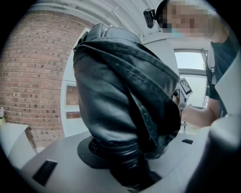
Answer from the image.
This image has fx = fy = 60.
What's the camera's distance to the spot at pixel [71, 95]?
The spot at pixel [71, 95] sits 58.9 cm from the camera.
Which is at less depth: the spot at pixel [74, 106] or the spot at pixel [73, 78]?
From the camera's viewpoint, the closer of the spot at pixel [74, 106] and the spot at pixel [73, 78] is the spot at pixel [73, 78].
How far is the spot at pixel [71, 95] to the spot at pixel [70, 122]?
distance from the spot at pixel [71, 95] to the spot at pixel [70, 122] is roughly 33.4 cm
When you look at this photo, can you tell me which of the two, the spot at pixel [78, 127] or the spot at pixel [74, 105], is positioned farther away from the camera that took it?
Between the spot at pixel [74, 105] and the spot at pixel [78, 127], the one that lies farther from the camera is the spot at pixel [74, 105].
